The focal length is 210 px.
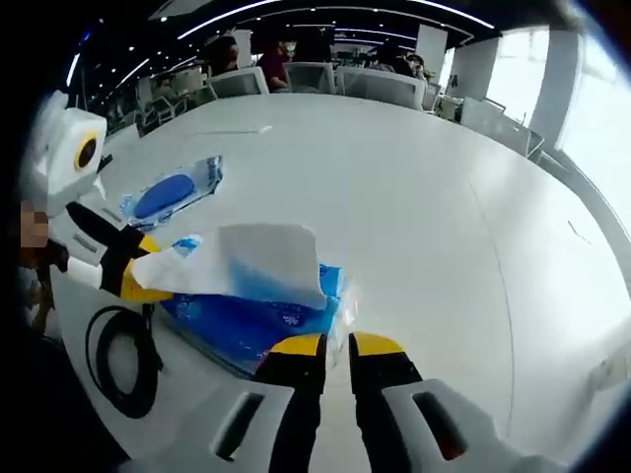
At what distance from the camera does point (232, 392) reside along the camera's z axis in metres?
0.052

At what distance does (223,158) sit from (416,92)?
0.914 metres

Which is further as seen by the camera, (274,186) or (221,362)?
(274,186)

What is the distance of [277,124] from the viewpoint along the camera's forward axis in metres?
0.482

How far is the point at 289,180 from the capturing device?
0.952 ft

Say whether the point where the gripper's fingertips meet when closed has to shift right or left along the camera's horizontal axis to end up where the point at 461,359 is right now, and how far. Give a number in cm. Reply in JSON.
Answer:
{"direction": "right", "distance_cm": 10.6}

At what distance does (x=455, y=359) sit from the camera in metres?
0.139

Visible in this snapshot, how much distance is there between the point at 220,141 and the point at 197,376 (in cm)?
47.9

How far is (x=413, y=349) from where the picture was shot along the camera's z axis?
148mm

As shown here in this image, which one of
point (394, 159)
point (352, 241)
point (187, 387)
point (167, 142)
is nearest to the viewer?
point (187, 387)

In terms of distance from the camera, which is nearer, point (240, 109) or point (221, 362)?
point (221, 362)

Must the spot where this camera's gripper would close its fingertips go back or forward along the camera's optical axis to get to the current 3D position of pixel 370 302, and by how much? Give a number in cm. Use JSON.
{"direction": "forward", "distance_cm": 4.9}

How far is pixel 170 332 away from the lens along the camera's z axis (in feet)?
0.432

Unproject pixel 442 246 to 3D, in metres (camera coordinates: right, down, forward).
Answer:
(0.134, 0.007, 0.227)

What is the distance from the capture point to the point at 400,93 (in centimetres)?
78.4

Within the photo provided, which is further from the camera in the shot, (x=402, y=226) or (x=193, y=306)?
(x=402, y=226)

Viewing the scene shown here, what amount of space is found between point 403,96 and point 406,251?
952 millimetres

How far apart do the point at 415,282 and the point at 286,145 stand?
34.5cm

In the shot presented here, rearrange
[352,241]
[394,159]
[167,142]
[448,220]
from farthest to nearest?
1. [167,142]
2. [394,159]
3. [448,220]
4. [352,241]

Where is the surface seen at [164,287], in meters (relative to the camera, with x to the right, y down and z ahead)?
(-0.106, 0.029, 0.099)

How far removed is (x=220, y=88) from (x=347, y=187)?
1.320 meters

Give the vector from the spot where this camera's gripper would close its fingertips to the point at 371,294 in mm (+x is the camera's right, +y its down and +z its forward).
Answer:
(25, -7, 54)

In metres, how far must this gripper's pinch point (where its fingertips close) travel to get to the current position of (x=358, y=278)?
0.069

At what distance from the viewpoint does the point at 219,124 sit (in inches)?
20.24

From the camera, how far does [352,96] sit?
3.008 ft

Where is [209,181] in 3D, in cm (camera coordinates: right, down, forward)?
(-17.4, -8.5, 25.5)

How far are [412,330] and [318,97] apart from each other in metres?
1.010
